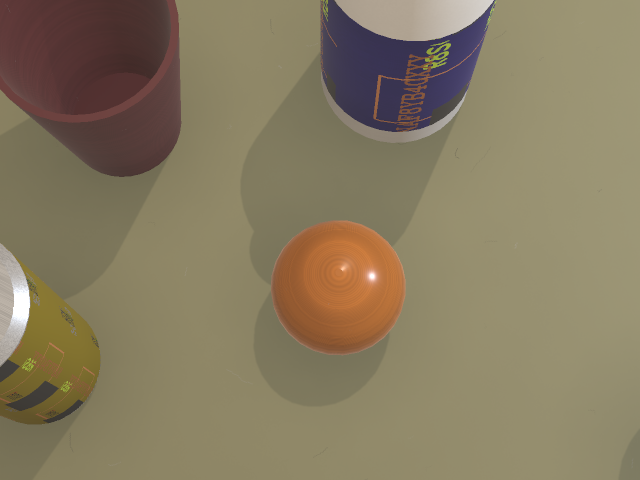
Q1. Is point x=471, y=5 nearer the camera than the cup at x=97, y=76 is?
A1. yes

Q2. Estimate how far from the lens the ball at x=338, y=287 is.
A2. approximately 45.8 centimeters

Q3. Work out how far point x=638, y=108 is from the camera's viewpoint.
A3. approximately 53.6 centimeters

